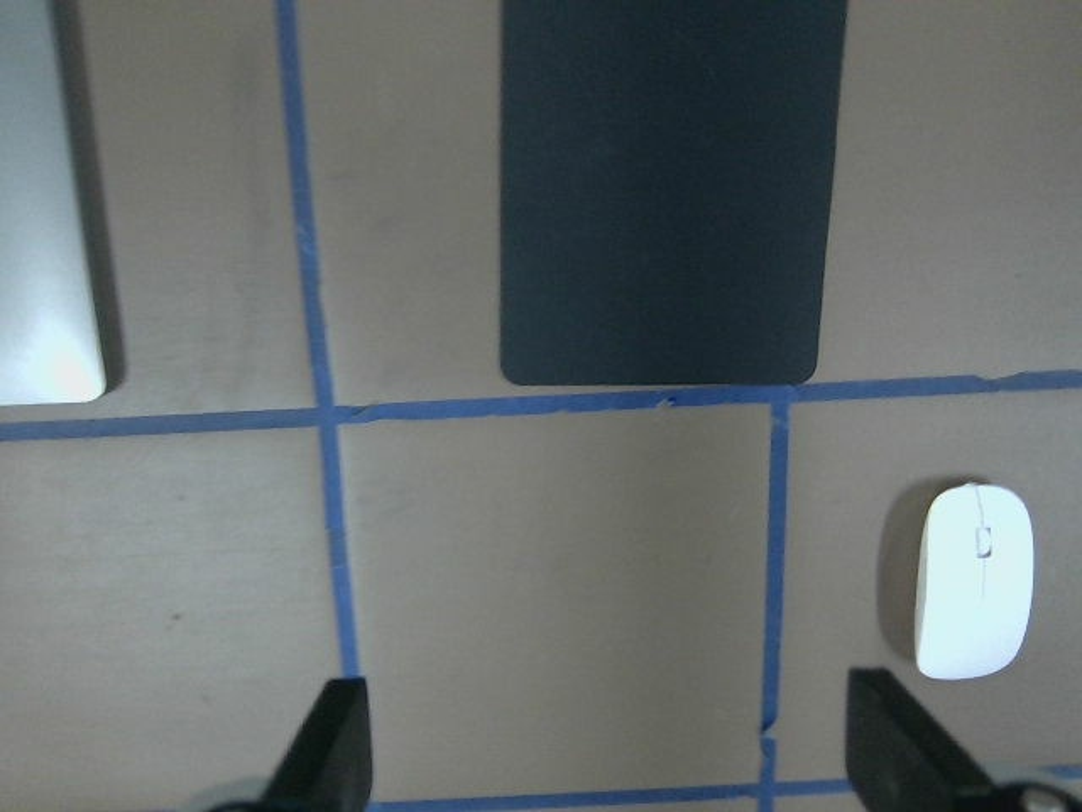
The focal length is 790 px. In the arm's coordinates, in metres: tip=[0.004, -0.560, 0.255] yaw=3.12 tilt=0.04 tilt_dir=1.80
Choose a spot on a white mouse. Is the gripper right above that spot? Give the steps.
White mouse: pixel (974, 582)
Going straight down, the gripper lands at: (563, 441)
Gap right in the picture ~ 0.214 m
Gap up in the picture ~ -0.076 m
Picture right, in the arm's axes = (cos(yaw), sin(yaw)) = (cos(3.12), sin(3.12)) = (-1.000, 0.022)
Picture up, in the arm's axes = (-sin(yaw), cos(yaw)) = (-0.022, -1.000)
Move = gap right * picture right + gap up * picture up = 0.214 * (-1.000, 0.022) + (-0.076) * (-0.022, -1.000) = (-0.212, 0.081) m
Target = tip + move = (0.004, -0.560) + (-0.212, 0.081) = (-0.208, -0.479) m
Length of the move = sqrt((-0.212)**2 + 0.081**2) = 0.227 m
Lined up (within 0.02 m)? 0.227 >= 0.02, so no
